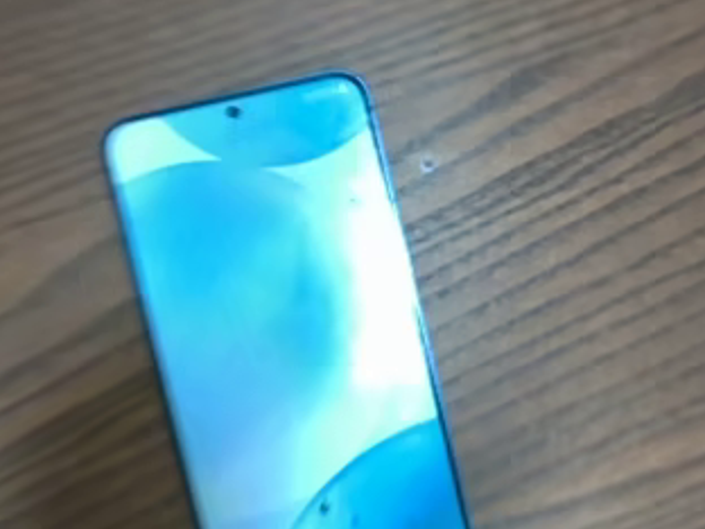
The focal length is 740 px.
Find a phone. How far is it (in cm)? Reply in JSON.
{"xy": [247, 170], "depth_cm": 20.2}
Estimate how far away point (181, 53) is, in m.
0.208
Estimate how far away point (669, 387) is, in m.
0.224
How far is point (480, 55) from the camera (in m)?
0.215
